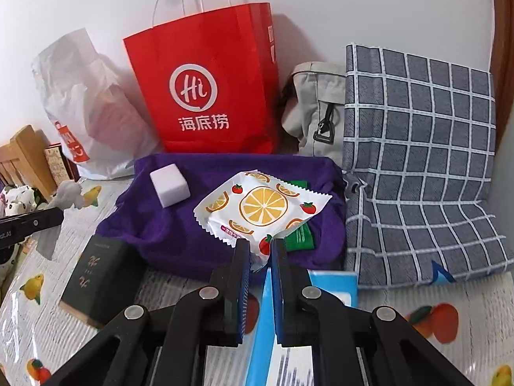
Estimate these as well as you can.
the orange-print packet near column 261, row 208-the green sachet near column 300, row 237 closer to camera - The orange-print packet.
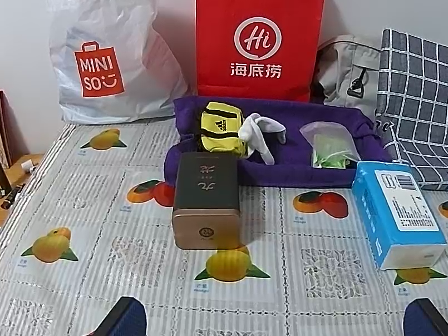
the purple fabric tray near column 281, row 173-the grey bag near column 350, row 72 closer to camera - The purple fabric tray.
